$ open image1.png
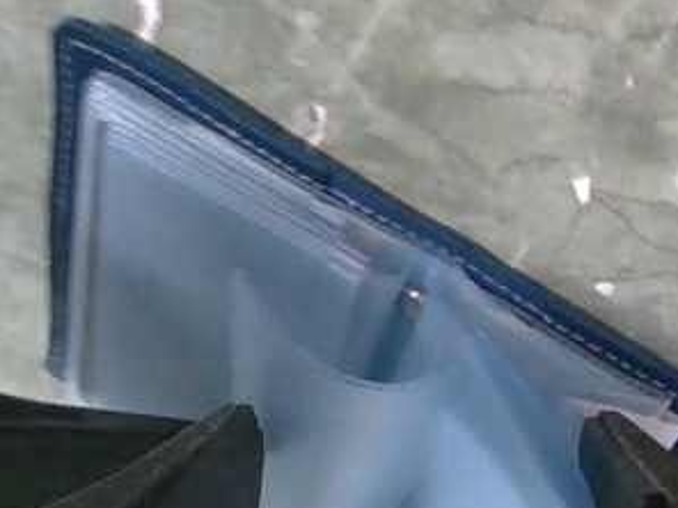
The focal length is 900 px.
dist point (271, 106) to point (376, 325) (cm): 4.3
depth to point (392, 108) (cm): 14.9
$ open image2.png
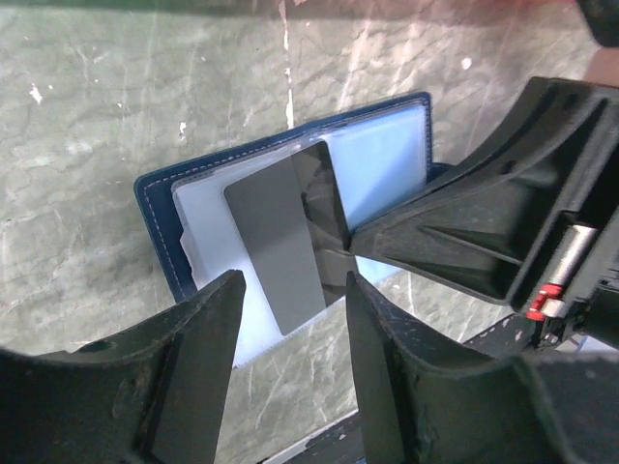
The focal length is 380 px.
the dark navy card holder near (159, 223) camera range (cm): 15.3
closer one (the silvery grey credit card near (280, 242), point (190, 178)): point (190, 178)
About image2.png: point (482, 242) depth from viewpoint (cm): 17.4
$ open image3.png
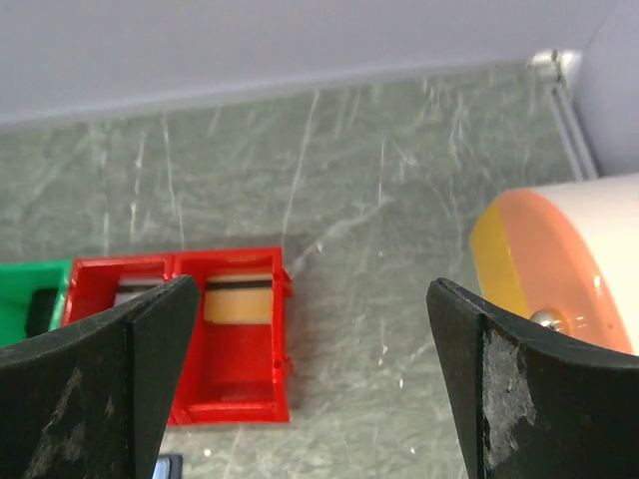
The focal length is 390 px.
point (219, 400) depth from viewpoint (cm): 44.5
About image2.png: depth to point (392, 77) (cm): 19.2
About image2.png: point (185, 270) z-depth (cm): 16.5
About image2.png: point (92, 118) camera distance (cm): 13.1
